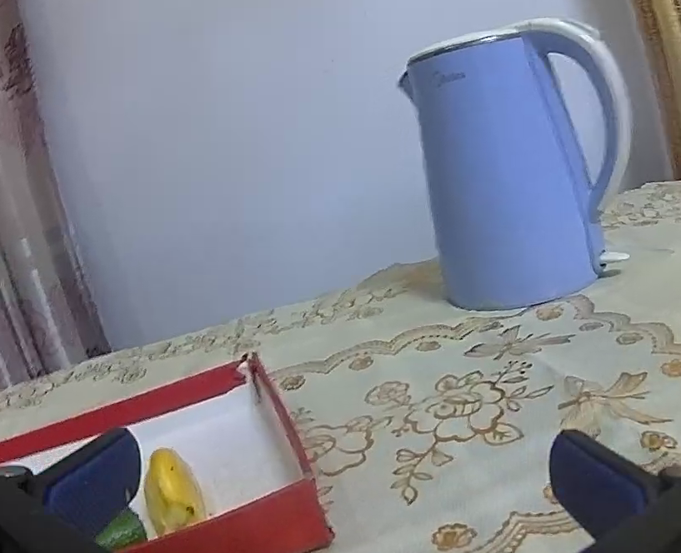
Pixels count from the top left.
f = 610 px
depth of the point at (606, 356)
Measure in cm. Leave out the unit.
35.7
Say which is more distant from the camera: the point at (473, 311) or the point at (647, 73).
point at (647, 73)
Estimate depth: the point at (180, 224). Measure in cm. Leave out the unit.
130.1
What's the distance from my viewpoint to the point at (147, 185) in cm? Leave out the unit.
130.4
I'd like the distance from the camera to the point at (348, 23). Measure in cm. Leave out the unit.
108.8
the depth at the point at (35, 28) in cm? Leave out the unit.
128.9
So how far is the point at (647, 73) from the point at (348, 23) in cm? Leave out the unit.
54.5
